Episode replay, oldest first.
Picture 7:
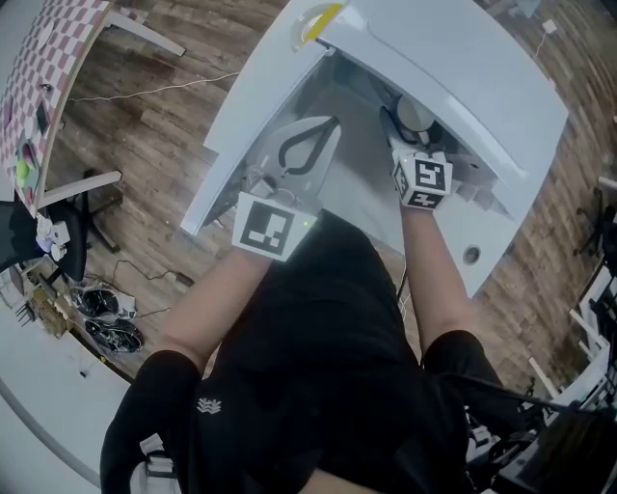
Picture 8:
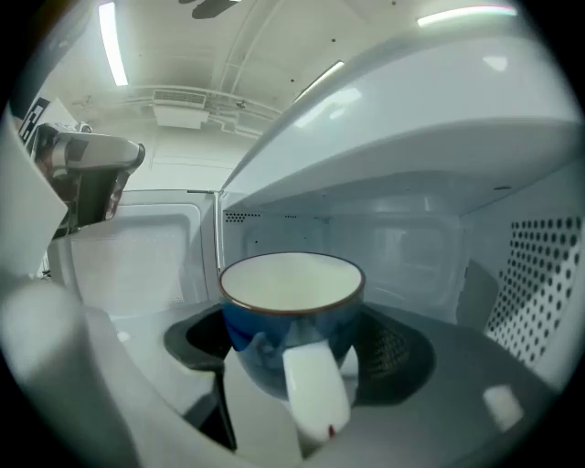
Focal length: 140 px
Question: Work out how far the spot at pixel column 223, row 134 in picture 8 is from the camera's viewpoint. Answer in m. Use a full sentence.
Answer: The depth of the spot at pixel column 223, row 134 in picture 8 is 2.58 m.

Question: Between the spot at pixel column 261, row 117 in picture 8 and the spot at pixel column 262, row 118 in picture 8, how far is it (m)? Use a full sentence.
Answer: From the spot at pixel column 262, row 118 in picture 8 to the spot at pixel column 261, row 117 in picture 8 it is 0.03 m.

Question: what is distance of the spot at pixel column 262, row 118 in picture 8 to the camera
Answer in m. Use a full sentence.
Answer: The distance from the camera to the spot at pixel column 262, row 118 in picture 8 is 2.48 m.

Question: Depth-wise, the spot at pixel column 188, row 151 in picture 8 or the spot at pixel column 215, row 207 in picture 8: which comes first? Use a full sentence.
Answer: Looking at the spot at pixel column 188, row 151 in picture 8 and the spot at pixel column 215, row 207 in picture 8, the camera sits closer to the spot at pixel column 215, row 207 in picture 8.

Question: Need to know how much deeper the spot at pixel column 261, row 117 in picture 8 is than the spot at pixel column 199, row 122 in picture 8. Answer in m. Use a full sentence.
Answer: The additional distance from the camera to the spot at pixel column 261, row 117 in picture 8, beyond the spot at pixel column 199, row 122 in picture 8, is 0.52 m.

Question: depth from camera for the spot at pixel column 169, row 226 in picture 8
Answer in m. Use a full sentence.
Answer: Along the camera's viewing axis, the spot at pixel column 169, row 226 in picture 8 is 0.17 m out.

